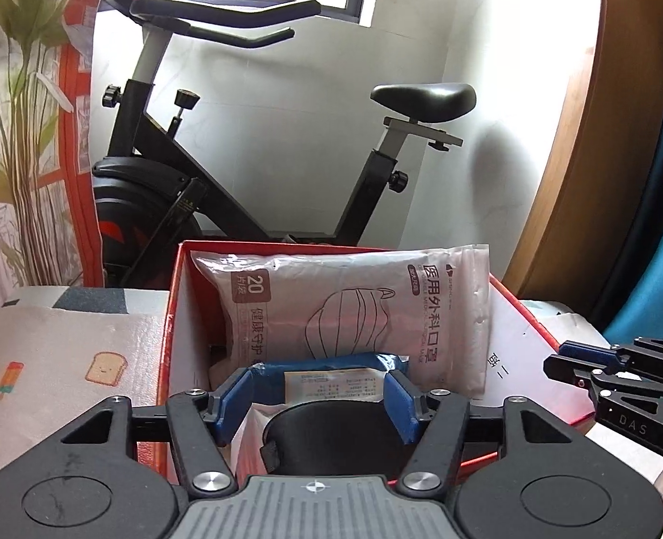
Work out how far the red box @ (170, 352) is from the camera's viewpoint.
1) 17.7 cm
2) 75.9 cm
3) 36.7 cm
1)
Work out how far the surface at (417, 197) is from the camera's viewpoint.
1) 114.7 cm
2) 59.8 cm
1)
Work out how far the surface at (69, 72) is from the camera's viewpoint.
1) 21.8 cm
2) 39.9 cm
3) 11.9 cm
2)
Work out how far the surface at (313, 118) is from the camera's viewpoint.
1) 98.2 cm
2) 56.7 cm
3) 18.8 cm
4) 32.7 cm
1)
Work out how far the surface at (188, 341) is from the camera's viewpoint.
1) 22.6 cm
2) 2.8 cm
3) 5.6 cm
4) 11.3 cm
1)
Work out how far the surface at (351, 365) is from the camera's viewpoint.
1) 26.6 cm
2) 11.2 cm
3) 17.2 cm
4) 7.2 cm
1)
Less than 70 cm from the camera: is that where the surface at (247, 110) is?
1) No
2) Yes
1)
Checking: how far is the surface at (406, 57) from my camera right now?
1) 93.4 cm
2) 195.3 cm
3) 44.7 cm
1)
